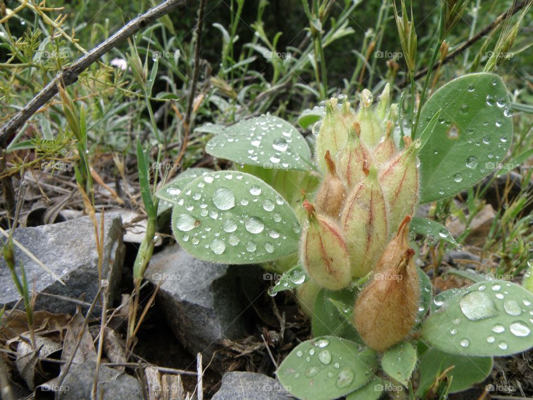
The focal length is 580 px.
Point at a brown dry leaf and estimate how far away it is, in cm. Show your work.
Location: (73, 339)
Edge pixels: (76, 313), (80, 363)
Apparent size = √((80 − 76)² + (363 − 313)²) = 50 px
Actual size ≈ 1.3 cm
Depth = focal length × actual size / apparent size = 580 × 1.3 / 50 = 15.1 cm
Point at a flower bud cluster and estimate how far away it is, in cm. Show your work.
Location: (365, 218)
Edge pixels: (363, 91), (376, 349)
Apparent size = √((376 − 363)² + (349 − 91)²) = 258 px
Actual size ≈ 6.3 cm
Depth = focal length × actual size / apparent size = 580 × 6.3 / 258 = 14.2 cm
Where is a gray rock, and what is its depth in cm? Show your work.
Location: (197, 299)
Edge pixels: (162, 250), (227, 338)
Apparent size = √((227 − 162)² + (338 − 250)²) = 109 px
Actual size ≈ 3.2 cm
Depth = focal length × actual size / apparent size = 580 × 3.2 / 109 = 17.0 cm
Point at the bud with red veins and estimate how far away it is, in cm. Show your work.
Location: (365, 224)
Edge pixels: (362, 276), (373, 166)
Apparent size = √((373 − 362)² + (276 − 166)²) = 111 px
Actual size ≈ 2.7 cm
Depth = focal length × actual size / apparent size = 580 × 2.7 / 111 = 14.1 cm
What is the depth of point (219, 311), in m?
0.16
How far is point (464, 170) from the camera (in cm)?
15.7
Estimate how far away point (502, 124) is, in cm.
15.4
